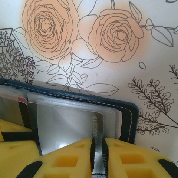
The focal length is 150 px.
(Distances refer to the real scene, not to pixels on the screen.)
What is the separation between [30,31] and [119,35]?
0.057m

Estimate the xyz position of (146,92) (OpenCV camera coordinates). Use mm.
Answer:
(31, 2, 75)

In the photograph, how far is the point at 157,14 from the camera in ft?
0.203

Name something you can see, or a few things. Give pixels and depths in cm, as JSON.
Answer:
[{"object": "silvery credit card", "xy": [71, 126], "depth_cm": 9.7}]

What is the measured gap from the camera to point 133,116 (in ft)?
0.266

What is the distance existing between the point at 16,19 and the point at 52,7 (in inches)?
1.15

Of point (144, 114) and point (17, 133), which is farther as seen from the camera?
point (17, 133)

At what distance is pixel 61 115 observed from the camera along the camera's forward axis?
98mm

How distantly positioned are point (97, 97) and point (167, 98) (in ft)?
0.127

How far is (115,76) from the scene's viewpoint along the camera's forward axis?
0.260 ft

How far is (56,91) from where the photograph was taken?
99mm

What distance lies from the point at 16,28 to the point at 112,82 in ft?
0.237

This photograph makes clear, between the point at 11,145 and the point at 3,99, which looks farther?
the point at 3,99

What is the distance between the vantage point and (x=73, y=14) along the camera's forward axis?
0.256 ft

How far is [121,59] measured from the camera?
7.5 cm

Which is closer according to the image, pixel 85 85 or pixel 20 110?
pixel 85 85

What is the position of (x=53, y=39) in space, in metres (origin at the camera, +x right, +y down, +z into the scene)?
(-0.021, -0.030, 0.088)

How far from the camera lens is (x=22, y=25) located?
0.310 ft
